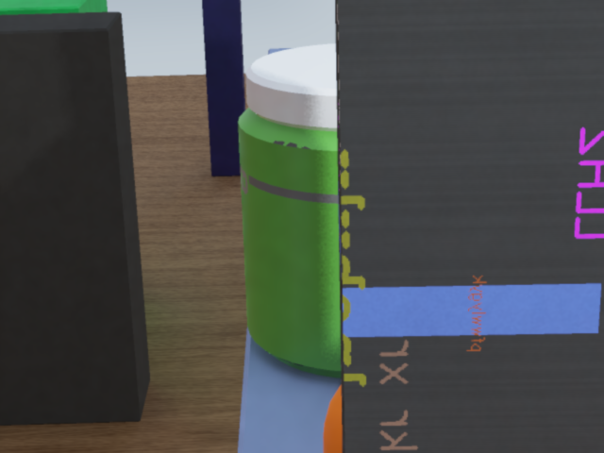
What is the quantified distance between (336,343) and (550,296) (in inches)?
8.42

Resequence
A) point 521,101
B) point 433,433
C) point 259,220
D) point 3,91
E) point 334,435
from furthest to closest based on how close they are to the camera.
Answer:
point 3,91, point 259,220, point 334,435, point 433,433, point 521,101

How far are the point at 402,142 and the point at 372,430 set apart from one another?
5.6 centimetres

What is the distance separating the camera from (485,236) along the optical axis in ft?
0.678

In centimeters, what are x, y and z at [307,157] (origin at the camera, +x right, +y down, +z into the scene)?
(0.2, -2.3, 39.9)

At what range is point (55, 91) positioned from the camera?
1950mm

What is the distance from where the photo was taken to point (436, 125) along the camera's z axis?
0.200 m

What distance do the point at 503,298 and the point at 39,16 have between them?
1.932m

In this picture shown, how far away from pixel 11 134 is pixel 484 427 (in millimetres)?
1840

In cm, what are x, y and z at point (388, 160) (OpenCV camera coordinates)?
(1.5, -1.1, 20.2)

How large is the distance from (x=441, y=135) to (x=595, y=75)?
0.027 m

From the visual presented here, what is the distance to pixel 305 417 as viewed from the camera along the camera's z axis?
1.327 feet

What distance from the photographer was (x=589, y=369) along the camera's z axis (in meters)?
0.215

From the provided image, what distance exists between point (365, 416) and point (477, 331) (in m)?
0.026

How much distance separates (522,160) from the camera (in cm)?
20.2

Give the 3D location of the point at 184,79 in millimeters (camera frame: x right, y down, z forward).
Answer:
(-477, -596, 4793)

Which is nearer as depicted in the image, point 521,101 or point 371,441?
point 521,101

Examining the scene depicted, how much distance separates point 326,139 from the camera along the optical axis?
398mm

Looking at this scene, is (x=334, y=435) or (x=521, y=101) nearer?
(x=521, y=101)

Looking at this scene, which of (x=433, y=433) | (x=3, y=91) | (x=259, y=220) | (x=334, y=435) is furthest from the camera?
(x=3, y=91)

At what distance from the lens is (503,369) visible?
0.707 ft

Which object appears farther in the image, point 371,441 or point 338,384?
point 338,384

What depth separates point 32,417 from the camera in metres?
2.159
